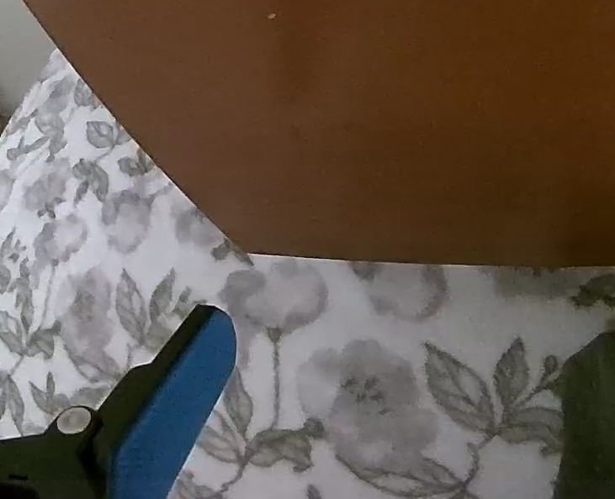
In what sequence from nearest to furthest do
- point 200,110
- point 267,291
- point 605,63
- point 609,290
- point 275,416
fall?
point 605,63, point 200,110, point 609,290, point 275,416, point 267,291

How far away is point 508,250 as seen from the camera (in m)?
0.131

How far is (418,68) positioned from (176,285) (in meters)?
0.288

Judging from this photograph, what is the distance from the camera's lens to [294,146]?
0.110m

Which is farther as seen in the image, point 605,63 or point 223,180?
point 223,180

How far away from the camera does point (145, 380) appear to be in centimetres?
9.3

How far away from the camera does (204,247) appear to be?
34.6 cm

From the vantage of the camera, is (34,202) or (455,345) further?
(34,202)

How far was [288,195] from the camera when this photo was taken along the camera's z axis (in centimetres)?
13.1

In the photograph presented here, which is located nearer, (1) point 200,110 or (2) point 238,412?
(1) point 200,110

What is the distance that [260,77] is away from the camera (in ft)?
0.301

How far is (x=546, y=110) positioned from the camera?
3.14 inches

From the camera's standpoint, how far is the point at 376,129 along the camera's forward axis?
0.319 ft

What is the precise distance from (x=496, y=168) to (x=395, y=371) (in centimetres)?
18.3

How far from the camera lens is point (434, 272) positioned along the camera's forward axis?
0.277m

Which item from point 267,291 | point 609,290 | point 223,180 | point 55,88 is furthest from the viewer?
point 55,88

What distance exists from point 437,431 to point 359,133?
0.189m

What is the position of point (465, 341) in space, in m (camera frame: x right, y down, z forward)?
(0.079, 0.049, 0.256)

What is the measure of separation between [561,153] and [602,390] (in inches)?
5.78

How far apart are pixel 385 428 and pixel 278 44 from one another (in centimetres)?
21.5

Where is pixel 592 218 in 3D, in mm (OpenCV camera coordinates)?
(66, -6, 107)

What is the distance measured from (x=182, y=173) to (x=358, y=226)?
5.0 centimetres

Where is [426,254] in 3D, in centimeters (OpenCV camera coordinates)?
(3.4, 0.2, 14.5)
